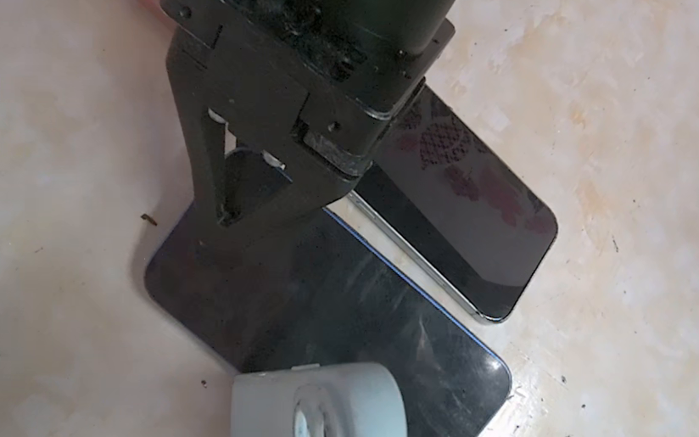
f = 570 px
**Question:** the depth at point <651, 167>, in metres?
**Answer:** roughly 0.343 metres

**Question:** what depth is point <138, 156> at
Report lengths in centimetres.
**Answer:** roughly 24.8 centimetres

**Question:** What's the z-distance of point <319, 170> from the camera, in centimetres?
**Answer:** roughly 16.1 centimetres

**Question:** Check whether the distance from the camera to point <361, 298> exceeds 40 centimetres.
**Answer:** no

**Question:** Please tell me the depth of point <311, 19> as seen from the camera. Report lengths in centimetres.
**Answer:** roughly 15.4 centimetres

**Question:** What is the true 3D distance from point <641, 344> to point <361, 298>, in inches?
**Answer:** roughly 6.4 inches

